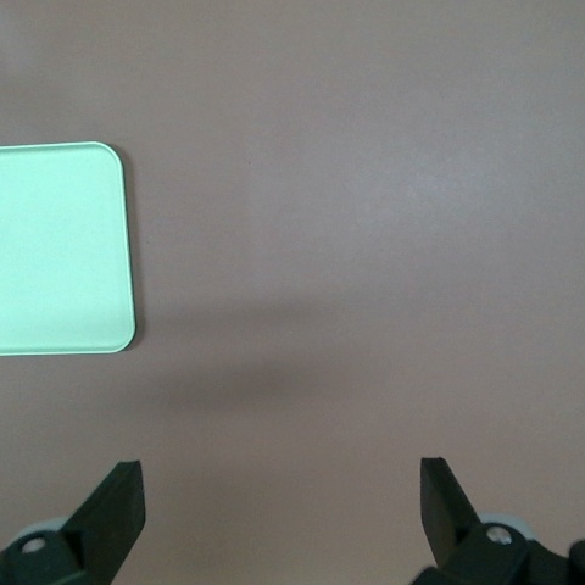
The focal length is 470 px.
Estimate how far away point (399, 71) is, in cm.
55.7
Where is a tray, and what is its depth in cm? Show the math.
Location: (24, 243)
Edge pixels: (22, 147), (28, 354)
Size in the image = √((28 - 22)² + (354 - 147)²) = 207 px
True size ≈ 26.7 cm
Distance = focal length × true size / size in the image = 470 × 26.7 / 207 = 60.6 cm
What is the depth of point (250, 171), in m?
0.58
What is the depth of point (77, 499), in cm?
64.6
